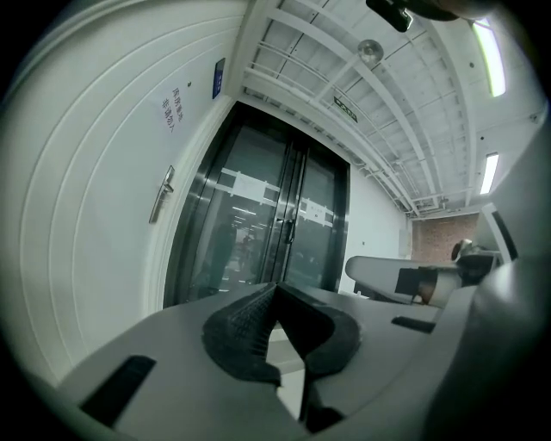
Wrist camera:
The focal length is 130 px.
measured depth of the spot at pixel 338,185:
72.2 in
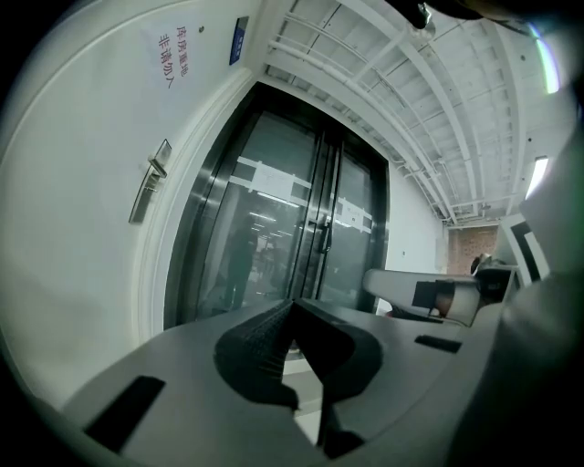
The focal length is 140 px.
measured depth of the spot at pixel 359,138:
54.4 in
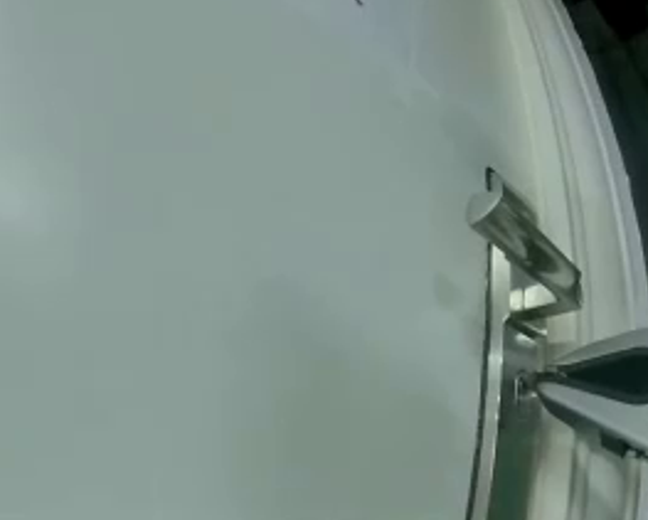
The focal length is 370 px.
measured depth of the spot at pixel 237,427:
6.1 in
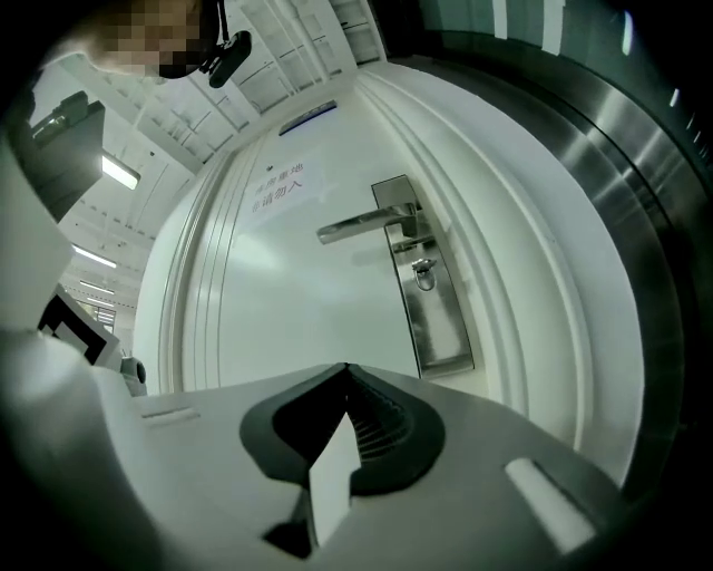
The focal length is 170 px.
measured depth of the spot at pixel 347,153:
14.5 in
